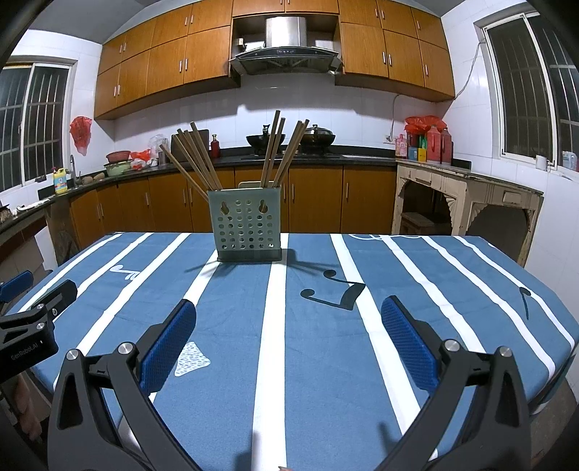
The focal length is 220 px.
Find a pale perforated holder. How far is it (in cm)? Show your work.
Location: (244, 213)
Edges: (212, 222), (280, 221)
Size in the image = √((280 − 212)² + (222 − 221)²) = 68 px
Physical size ≈ 12.8 cm
Depth = focal length × physical size ÷ size in the image = 220 × 12.8 ÷ 68 = 41.4 cm
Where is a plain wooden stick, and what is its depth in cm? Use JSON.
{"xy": [264, 182], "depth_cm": 37.5}
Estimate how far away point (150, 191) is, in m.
1.556
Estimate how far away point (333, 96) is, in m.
1.776
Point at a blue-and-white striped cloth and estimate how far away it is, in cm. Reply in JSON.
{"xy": [278, 376], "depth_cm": 19.8}
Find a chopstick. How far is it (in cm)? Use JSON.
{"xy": [195, 133], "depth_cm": 30.9}
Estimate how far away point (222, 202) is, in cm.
38.5
